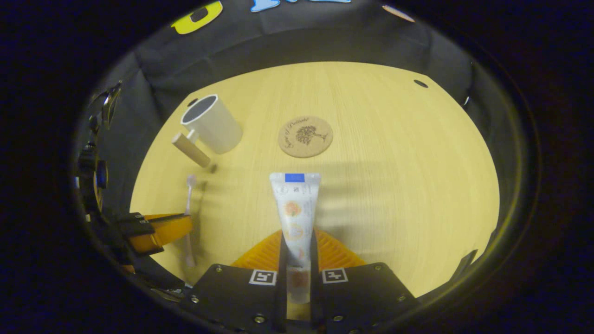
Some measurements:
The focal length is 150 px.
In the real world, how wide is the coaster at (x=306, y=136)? 3.7 inches
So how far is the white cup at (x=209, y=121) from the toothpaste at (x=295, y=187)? 7.2 inches
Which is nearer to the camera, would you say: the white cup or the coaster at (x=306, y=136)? the white cup
